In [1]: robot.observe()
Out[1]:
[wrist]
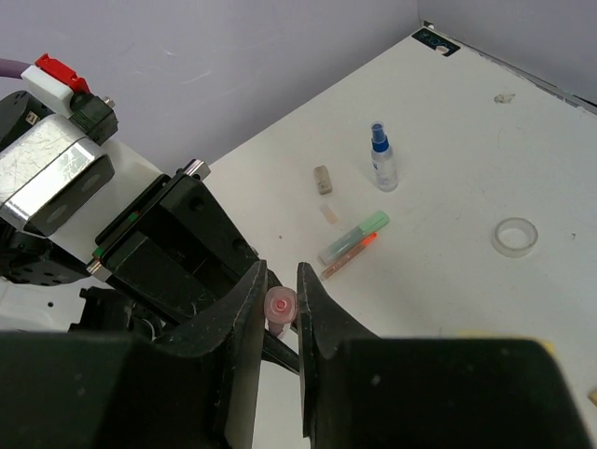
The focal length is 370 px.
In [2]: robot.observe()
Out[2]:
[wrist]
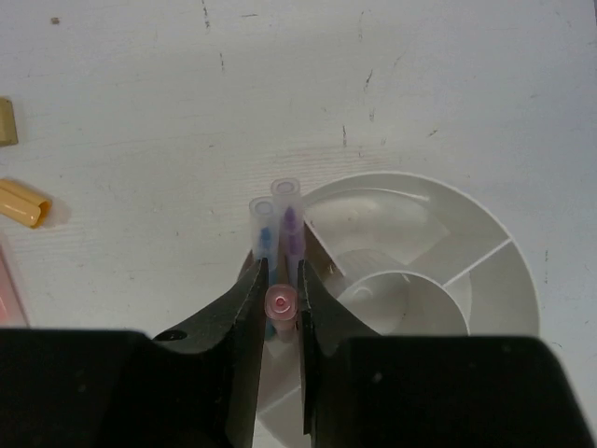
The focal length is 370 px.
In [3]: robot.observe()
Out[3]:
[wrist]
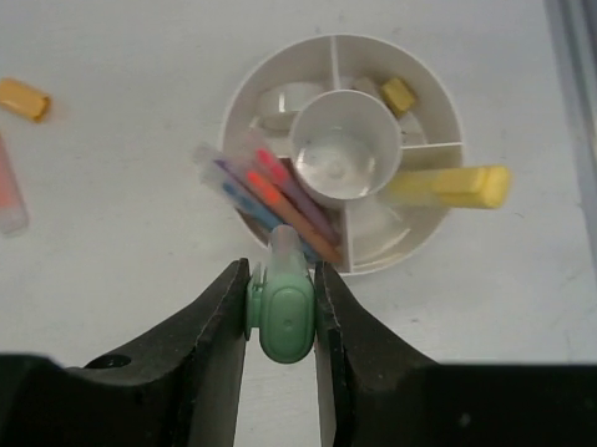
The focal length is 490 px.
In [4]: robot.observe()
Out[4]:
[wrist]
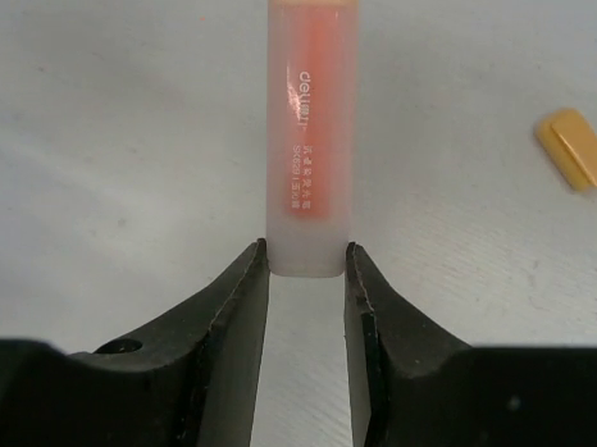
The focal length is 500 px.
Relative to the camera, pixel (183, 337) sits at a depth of 0.083m.
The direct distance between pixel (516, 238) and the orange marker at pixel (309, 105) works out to 0.169m.
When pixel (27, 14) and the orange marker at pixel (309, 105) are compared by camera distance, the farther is pixel (27, 14).
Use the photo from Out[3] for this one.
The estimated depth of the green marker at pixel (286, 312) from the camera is 0.125m.
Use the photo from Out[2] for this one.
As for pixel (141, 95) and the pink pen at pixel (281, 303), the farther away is pixel (141, 95).
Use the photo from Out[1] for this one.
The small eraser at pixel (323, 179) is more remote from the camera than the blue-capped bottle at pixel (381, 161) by 0.101m.
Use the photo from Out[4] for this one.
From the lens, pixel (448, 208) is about 0.264m away.
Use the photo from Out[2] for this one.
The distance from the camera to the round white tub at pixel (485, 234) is 0.185m.
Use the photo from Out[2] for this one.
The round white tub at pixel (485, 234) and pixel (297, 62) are 0.175m apart.
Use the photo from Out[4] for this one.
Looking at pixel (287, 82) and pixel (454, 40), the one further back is pixel (454, 40).
